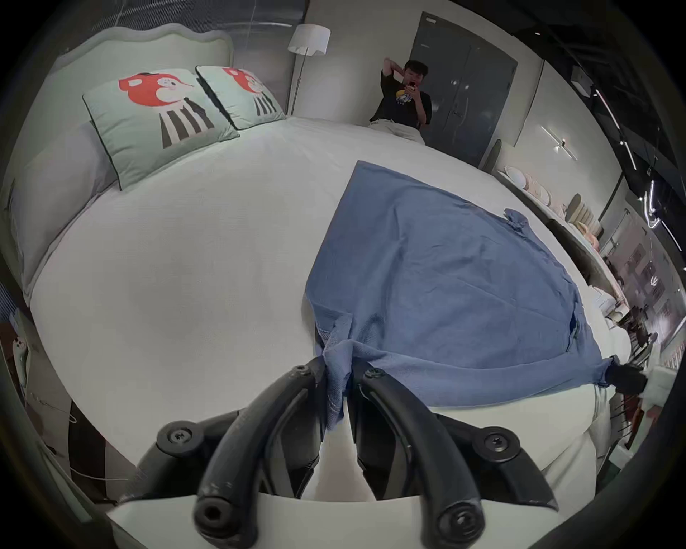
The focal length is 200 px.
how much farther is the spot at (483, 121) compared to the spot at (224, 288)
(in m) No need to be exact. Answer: 1.7 m
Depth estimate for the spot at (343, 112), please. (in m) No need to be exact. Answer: 2.1 m
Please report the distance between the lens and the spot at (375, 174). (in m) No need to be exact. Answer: 0.4 m
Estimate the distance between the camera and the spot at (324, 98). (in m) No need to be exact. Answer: 1.9 m
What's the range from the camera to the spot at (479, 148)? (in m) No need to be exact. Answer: 2.2 m
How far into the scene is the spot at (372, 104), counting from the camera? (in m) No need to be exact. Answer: 1.9 m
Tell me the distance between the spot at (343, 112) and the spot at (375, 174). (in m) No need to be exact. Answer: 2.5 m
